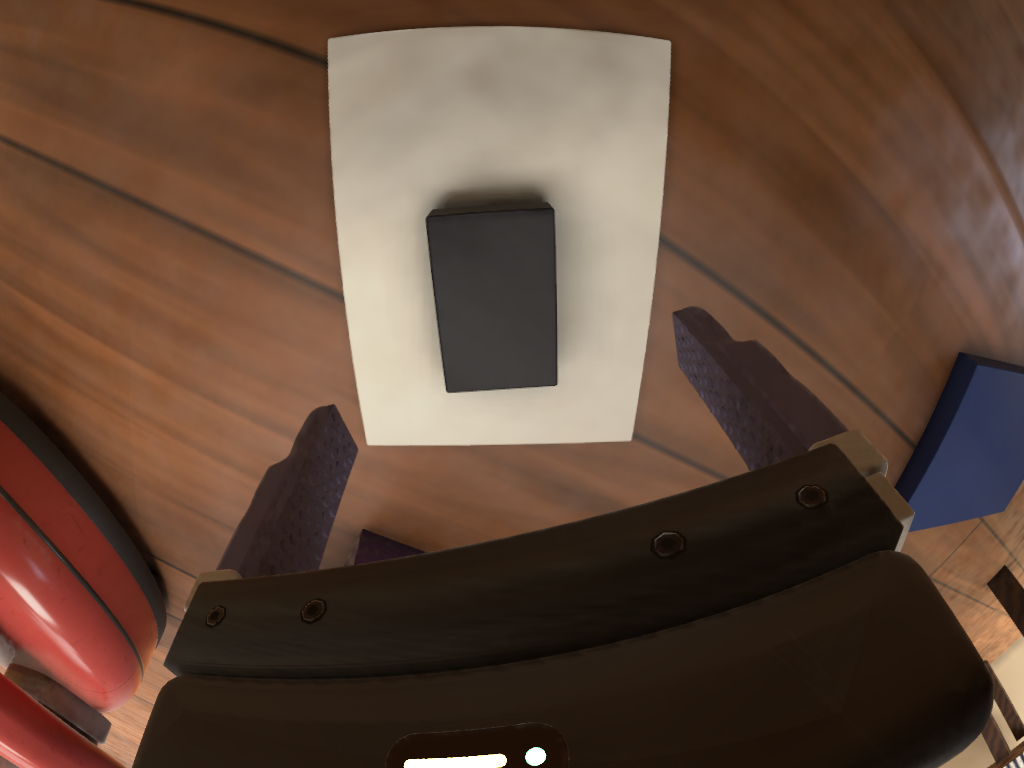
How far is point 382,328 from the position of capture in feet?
1.006

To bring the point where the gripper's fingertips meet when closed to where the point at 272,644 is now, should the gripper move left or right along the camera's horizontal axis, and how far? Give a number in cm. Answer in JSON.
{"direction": "left", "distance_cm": 3.2}

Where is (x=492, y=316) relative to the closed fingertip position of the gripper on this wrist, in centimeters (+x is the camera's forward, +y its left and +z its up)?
(12.4, 0.9, 3.9)

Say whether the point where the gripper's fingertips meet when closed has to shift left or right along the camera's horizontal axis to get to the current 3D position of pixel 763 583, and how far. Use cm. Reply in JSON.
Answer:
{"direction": "right", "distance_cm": 3.1}

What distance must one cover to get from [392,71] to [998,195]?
517 mm

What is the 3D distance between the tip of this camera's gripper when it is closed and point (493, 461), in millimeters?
223

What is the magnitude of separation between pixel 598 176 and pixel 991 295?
43.1cm

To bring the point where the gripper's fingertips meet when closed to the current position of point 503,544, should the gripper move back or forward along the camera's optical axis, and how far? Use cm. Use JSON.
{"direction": "back", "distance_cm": 8.8}

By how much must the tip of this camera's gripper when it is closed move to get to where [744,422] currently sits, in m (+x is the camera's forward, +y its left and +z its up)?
(-0.053, -0.054, -0.008)

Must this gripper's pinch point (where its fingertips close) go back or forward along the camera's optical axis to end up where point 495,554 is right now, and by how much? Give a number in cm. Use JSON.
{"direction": "back", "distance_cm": 8.9}

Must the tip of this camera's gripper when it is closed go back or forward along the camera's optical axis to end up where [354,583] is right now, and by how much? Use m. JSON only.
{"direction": "back", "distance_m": 0.088}

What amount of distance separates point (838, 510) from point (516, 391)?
0.286 m

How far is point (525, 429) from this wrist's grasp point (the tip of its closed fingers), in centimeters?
20.0

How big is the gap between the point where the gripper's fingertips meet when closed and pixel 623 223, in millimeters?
175

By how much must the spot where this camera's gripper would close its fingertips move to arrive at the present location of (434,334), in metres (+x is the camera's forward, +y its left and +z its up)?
(0.158, 0.048, 0.032)

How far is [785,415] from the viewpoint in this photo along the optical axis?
0.285 ft

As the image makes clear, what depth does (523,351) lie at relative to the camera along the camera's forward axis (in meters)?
0.289

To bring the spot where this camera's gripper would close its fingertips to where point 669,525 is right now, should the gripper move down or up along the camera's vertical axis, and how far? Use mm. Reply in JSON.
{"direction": "down", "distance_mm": 18}

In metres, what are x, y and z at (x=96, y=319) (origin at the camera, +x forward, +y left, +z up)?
(0.289, 0.335, 0.052)

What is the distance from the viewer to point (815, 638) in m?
0.038
